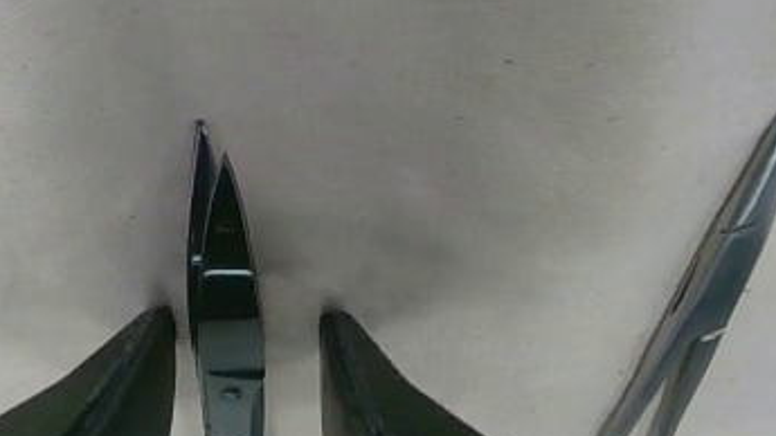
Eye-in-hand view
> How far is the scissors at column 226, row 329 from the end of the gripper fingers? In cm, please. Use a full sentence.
The scissors at column 226, row 329 sits 1.4 cm from the gripper's fingertips.
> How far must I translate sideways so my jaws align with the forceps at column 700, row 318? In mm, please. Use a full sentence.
For the fingers to line up with the forceps at column 700, row 318, the hand should shift 75 mm right.
